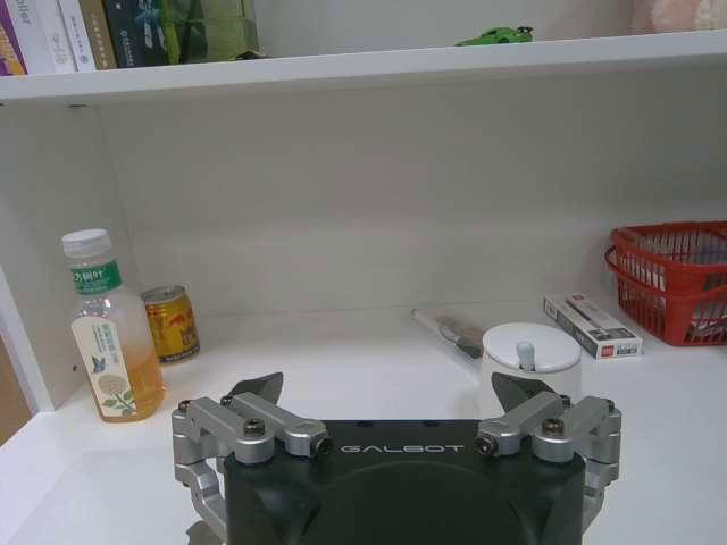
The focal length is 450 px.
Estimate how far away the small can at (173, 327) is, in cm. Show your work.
Physical size: about 10.3 cm
Opposite edges: (162, 286), (182, 360)
Size in the image = sqrt((182 - 162)^2 + (360 - 286)^2) = 77 px
Depth = focal length * physical size / size in the image = 450 * 10.3 / 77 = 60.2 cm
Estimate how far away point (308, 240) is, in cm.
68.4
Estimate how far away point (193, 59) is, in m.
0.485
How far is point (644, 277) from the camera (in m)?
0.573
